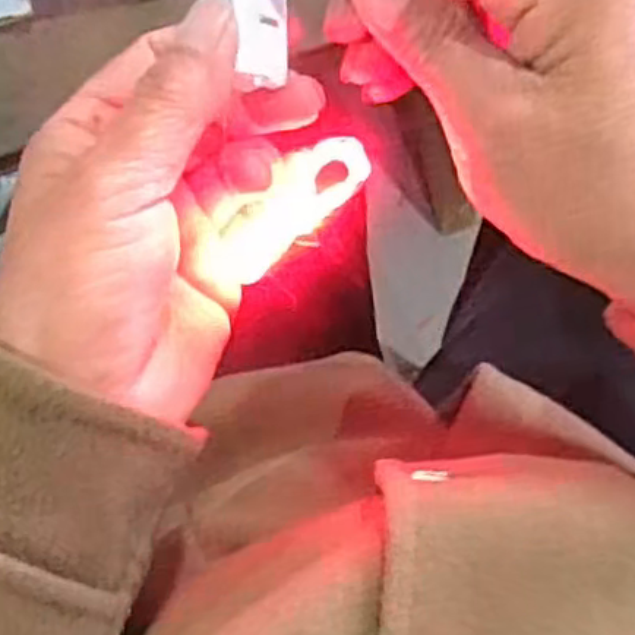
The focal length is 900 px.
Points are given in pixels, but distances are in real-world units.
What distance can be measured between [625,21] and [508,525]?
125 millimetres

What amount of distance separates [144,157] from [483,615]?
14.5 cm

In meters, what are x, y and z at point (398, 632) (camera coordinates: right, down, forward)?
(0.020, 0.076, 0.209)

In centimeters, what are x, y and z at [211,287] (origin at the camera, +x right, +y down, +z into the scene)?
(-3.4, -0.9, 29.2)

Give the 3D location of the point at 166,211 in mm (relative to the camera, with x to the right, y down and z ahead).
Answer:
(-40, -26, 241)

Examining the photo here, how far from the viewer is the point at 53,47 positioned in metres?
0.325

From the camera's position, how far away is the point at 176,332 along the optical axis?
266 mm

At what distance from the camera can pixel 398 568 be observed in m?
0.215

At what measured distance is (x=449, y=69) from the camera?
0.807 feet

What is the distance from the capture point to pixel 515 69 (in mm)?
238

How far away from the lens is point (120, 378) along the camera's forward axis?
23.7 centimetres

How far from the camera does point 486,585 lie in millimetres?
226

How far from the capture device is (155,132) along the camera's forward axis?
0.780ft

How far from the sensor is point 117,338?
0.768 feet
